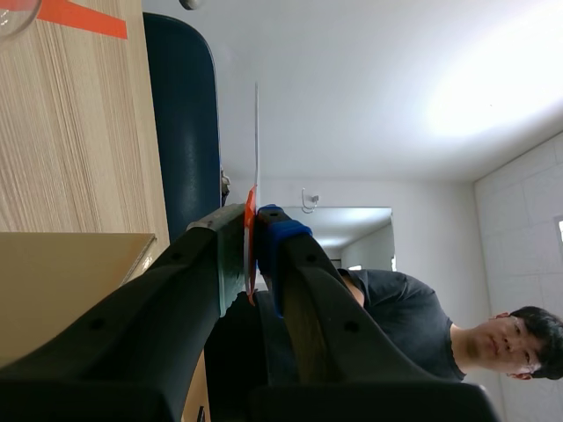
Q1. Please compute the straight-line distance between the surface at x=362, y=190 and the surface at x=268, y=127.
a: 3.6 feet
b: 12.2 feet
c: 6.6 feet
A1. a

Q2. Find the distance between the surface at x=146, y=181 and the camera.
a: 1.5 feet
b: 2.7 feet
A2. a

Q3. Find the distance between the surface at x=520, y=168 and the camera.
a: 4.1 feet
b: 7.5 feet
A3. b

Q4. Let me check the distance from the surface at x=505, y=149 to the surface at x=320, y=278.
a: 87.5 feet
b: 8.5 feet
c: 18.5 feet
d: 40.2 feet
A4. b

Q5. Are the camera and the surface at x=505, y=149 separated by more than 10 feet?
a: No
b: Yes
A5. a

Q6. Say which is more distant from the camera: the surface at x=320, y=278 or the surface at x=489, y=84.
a: the surface at x=489, y=84
b: the surface at x=320, y=278
A6. a

